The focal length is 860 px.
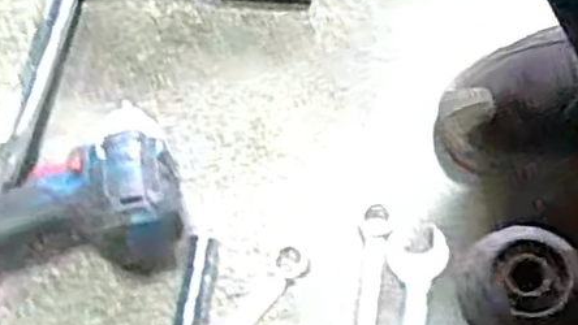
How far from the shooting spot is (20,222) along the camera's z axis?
23.34 inches

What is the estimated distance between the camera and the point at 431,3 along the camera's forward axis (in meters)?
0.701

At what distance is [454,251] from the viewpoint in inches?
23.84

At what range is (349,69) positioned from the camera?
69.0 centimetres

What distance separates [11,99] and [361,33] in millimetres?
284

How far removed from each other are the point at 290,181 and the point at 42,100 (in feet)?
0.700

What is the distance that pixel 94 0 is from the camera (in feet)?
2.428

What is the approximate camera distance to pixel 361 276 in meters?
0.608

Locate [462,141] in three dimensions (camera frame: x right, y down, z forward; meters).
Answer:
(0.126, -0.016, 0.613)

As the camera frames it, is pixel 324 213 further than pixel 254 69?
No

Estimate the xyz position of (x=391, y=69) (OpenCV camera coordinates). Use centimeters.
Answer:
(8.2, -7.3, 68.3)

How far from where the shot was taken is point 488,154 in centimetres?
61.5

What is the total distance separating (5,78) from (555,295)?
46.7 centimetres

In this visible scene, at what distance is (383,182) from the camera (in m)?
0.638

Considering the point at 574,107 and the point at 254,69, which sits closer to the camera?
the point at 574,107

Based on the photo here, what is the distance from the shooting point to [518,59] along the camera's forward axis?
631mm

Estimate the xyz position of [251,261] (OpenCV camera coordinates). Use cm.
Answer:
(-2.6, 7.2, 62.4)

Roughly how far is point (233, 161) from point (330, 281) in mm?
126

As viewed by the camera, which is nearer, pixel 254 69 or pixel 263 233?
pixel 263 233

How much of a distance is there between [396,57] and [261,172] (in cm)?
14.3
